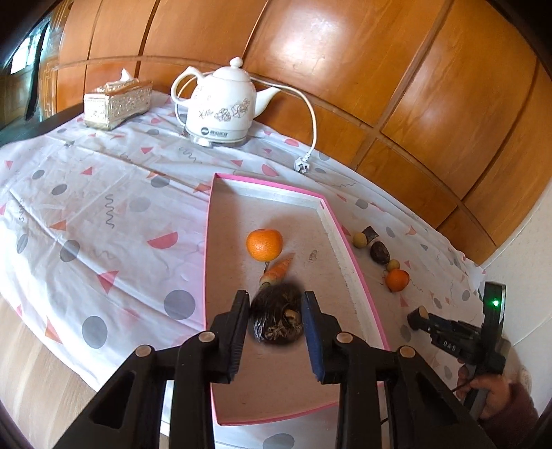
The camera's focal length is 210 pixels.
Input: Under the convention that brightness falls off with distance from the lens in a depth image, which object shows up more dimly, the white kettle or the orange located at (265,244)?
[1] the orange [2] the white kettle
Output: [2]
Input: In a depth map where nearer surfaces are rendered brighter, which of the orange located at (265,244) or the white kettle would appear darker?
[1] the orange [2] the white kettle
Output: [2]
